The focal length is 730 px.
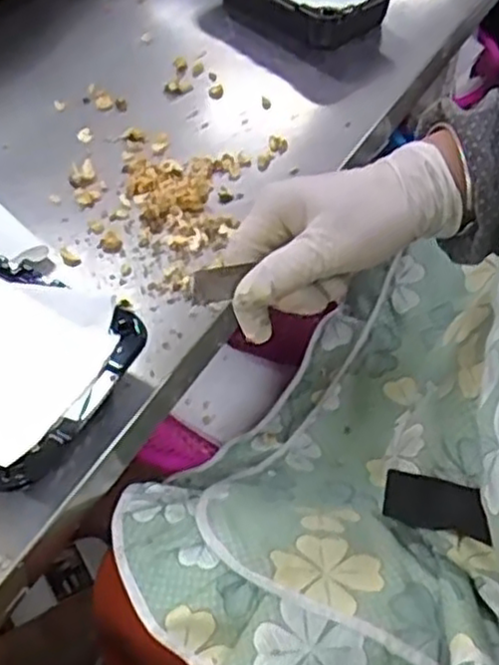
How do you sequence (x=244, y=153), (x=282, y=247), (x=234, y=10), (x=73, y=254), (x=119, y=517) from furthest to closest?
(x=234, y=10) → (x=244, y=153) → (x=73, y=254) → (x=119, y=517) → (x=282, y=247)

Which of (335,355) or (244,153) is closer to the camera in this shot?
(244,153)

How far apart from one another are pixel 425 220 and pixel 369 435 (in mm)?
264

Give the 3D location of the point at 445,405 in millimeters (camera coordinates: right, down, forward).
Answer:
(120, 45, 441)

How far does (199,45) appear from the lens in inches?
27.39

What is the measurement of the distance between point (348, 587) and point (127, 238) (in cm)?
28.3

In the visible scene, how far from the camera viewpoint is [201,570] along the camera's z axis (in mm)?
422

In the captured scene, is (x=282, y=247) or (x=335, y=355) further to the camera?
(x=335, y=355)

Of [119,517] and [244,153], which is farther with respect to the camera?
[244,153]

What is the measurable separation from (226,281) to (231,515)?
0.159 m

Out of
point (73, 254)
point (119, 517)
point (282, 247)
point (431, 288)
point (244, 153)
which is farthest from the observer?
point (431, 288)

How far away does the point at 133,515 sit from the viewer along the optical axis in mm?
446

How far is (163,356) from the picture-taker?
468mm

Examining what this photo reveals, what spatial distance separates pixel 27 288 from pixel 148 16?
1.315 feet

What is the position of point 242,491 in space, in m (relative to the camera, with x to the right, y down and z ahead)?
(-0.005, 0.109, 0.493)

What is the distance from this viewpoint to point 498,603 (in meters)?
0.379

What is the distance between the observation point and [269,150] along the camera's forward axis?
581 mm

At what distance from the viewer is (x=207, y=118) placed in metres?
0.618

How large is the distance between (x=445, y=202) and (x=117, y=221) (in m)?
0.249

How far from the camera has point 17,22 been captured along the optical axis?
0.716m

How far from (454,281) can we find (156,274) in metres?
0.273

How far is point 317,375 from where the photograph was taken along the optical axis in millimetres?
679

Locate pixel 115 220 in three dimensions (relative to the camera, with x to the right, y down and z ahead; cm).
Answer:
(-9.9, -8.2, 54.2)
